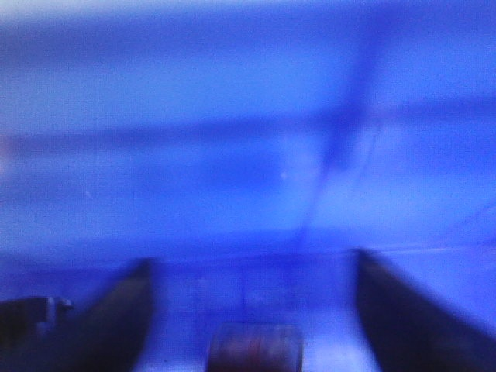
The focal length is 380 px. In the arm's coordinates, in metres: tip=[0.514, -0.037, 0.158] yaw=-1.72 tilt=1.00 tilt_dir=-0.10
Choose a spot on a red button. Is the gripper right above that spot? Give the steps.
Red button: pixel (256, 347)
Going straight down, the gripper lands at: (253, 281)
Offset right in the picture ~ -0.004 m
Offset up in the picture ~ -0.007 m
Picture right, in the arm's axes = (cos(yaw), sin(yaw)) = (cos(-1.72), sin(-1.72)) = (-0.149, -0.989)
Picture up, in the arm's axes = (-sin(yaw), cos(yaw)) = (0.989, -0.149)
Move = offset right * picture right + offset up * picture up = -0.004 * (-0.149, -0.989) + (-0.007) * (0.989, -0.149) = (-0.006, 0.005) m
Target = tip + move = (0.514, -0.037) + (-0.006, 0.005) = (0.508, -0.032) m
Distance to move = sqrt((-0.006)**2 + 0.005**2) = 0.008 m
Lined up (within 0.02 m)? 0.008 < 0.02, so yes
